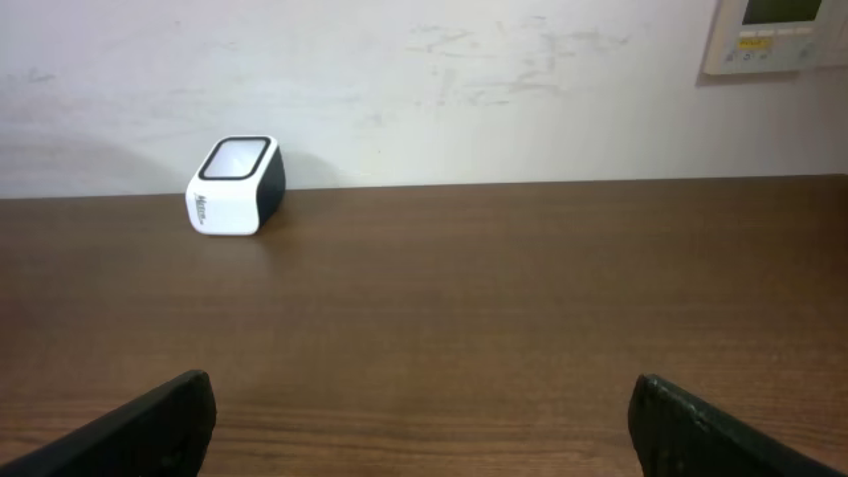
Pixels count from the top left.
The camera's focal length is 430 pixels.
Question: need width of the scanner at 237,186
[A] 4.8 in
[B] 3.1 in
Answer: [A] 4.8 in

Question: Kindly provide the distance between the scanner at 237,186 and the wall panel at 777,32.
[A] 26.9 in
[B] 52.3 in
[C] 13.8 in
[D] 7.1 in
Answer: [A] 26.9 in

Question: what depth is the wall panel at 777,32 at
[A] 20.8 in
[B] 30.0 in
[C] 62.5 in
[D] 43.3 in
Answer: [A] 20.8 in

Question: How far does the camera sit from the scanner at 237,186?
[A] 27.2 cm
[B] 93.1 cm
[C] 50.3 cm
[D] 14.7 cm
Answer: [C] 50.3 cm

